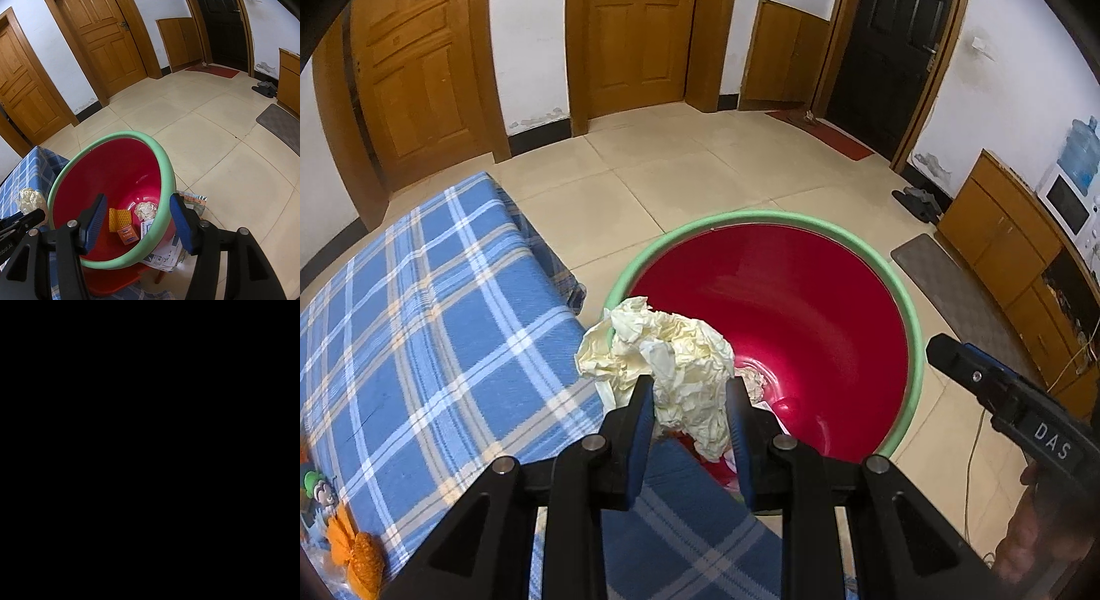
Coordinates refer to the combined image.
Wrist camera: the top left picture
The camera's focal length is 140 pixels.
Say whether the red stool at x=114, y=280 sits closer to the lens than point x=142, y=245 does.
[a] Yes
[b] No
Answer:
b
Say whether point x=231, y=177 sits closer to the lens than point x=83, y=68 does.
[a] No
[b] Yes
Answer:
b
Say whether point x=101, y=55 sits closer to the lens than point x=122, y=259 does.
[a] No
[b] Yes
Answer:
a
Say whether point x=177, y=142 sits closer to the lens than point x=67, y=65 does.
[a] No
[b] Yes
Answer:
b
